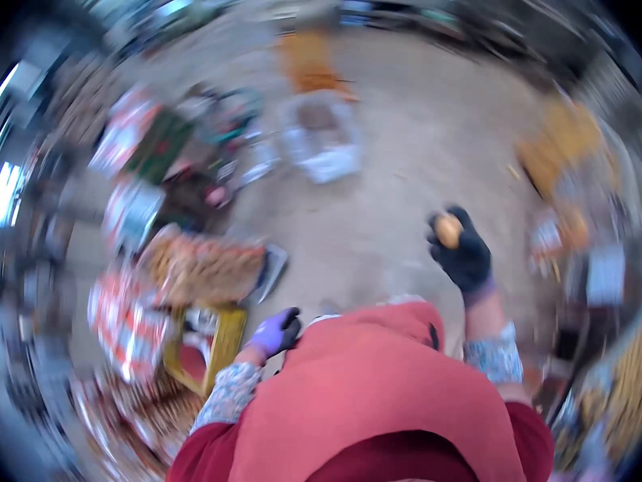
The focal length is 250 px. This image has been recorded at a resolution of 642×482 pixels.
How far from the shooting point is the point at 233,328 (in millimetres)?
1229

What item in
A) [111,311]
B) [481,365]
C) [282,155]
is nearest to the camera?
[481,365]

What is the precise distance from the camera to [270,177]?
57.56 inches

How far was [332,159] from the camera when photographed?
1.24 metres

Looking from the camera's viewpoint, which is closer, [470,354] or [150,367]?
[470,354]

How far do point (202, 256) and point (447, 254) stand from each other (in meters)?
0.77

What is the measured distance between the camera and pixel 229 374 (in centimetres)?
35.1

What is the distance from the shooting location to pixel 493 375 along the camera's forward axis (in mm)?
254

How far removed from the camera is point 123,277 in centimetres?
91.2

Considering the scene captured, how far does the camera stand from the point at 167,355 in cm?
110.6

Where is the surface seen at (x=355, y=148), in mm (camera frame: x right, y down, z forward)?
(174, -473, 1192)

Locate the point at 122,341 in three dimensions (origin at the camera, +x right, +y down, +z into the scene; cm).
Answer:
(-99.4, 48.7, 85.3)

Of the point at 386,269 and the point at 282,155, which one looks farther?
the point at 282,155

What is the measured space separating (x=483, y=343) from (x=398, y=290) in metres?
0.94

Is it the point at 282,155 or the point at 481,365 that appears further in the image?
the point at 282,155

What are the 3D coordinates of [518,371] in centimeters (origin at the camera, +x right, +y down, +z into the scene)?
(30.4, 19.3, 24.4)

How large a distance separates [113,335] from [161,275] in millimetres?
562

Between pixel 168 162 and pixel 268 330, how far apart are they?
102.6 centimetres

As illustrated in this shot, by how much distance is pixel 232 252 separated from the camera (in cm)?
95.3

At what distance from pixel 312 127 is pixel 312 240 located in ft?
2.00

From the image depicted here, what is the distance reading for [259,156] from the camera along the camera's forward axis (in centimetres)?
146.6

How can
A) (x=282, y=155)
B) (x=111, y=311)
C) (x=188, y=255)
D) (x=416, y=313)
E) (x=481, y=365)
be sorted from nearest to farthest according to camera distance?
(x=481, y=365)
(x=416, y=313)
(x=188, y=255)
(x=111, y=311)
(x=282, y=155)

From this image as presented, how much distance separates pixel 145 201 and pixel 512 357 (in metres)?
1.31
